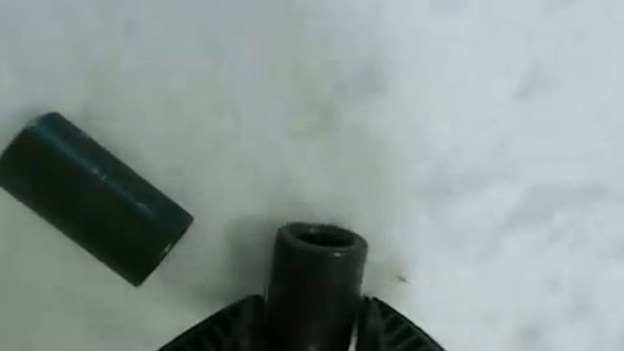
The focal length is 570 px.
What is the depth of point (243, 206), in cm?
12.2
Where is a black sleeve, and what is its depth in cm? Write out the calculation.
Location: (315, 267)
Edge pixels: (265, 308), (352, 324)
Span in the image = sqrt((352 - 265)^2 + (324 - 308)^2) = 88 px
Physical span ≈ 1.9 cm
Depth = focal length * physical span / span in the image = 570 * 1.9 / 88 = 12.3 cm
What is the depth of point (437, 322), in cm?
12.8
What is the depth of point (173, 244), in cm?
11.8
